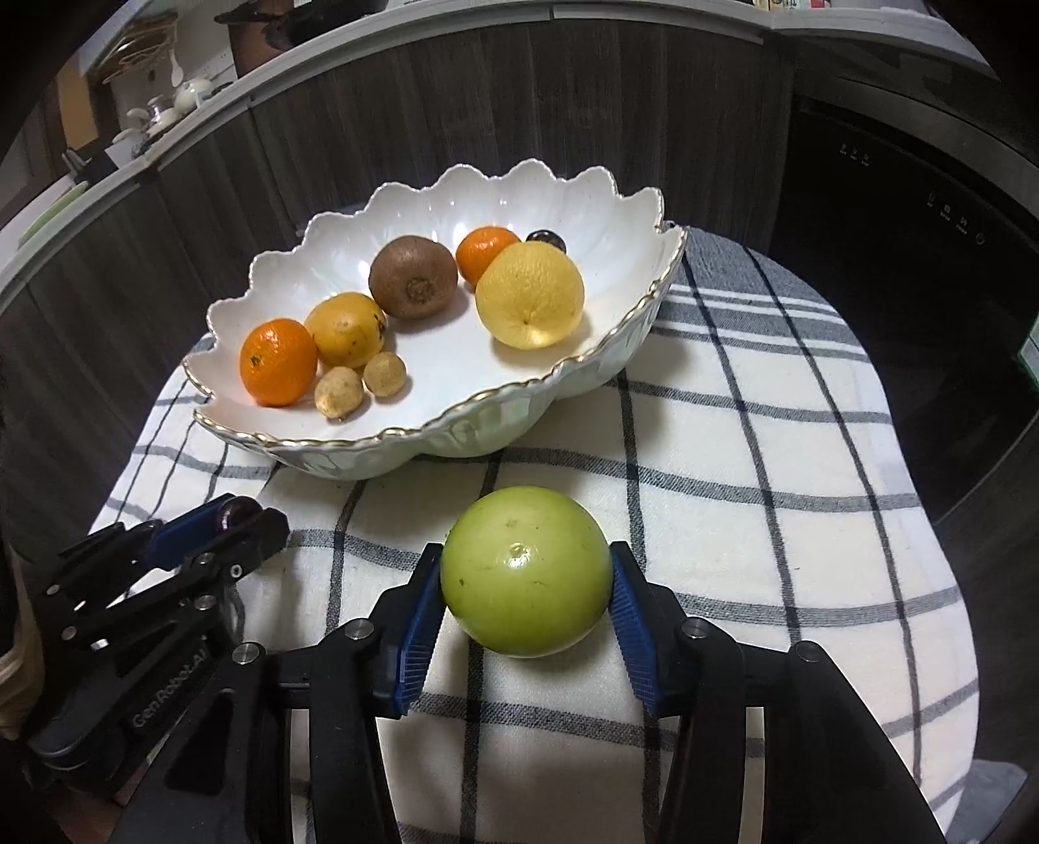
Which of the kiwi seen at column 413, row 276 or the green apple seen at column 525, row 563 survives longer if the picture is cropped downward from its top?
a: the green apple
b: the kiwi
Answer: a
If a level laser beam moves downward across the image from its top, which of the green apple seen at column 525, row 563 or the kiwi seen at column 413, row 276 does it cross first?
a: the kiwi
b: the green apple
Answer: a
